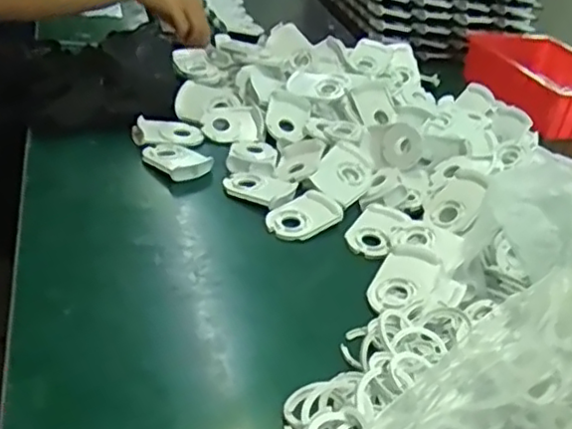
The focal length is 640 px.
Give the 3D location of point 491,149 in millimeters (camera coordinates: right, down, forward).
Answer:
(255, -80, 782)

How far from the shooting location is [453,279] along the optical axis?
612 mm

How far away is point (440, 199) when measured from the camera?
0.71 meters

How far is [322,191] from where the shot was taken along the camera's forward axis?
74.7cm

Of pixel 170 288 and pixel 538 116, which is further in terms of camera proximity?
pixel 538 116

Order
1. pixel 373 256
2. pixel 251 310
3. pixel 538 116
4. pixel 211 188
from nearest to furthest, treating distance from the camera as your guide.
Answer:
pixel 251 310 < pixel 373 256 < pixel 211 188 < pixel 538 116

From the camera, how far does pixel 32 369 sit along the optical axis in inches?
19.46

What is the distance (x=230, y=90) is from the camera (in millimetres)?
936

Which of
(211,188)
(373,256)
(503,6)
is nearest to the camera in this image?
(373,256)

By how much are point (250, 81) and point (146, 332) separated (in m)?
0.50

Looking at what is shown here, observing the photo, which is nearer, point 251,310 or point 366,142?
point 251,310

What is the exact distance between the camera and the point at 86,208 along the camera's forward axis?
2.204 feet

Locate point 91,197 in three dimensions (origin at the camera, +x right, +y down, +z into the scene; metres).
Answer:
(-0.200, -0.016, 0.689)

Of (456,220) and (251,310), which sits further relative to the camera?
(456,220)

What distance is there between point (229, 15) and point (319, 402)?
926 millimetres

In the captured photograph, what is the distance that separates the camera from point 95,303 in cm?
55.2

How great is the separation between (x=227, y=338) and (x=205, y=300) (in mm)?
51

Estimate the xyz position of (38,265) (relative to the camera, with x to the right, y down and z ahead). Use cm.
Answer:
(-21.7, 4.6, 58.6)

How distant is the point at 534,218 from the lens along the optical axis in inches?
23.91

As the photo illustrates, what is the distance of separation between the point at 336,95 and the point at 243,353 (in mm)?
490

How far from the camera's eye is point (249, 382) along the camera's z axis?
50.7 cm

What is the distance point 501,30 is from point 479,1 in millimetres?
82

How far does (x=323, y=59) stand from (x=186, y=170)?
14.04 inches
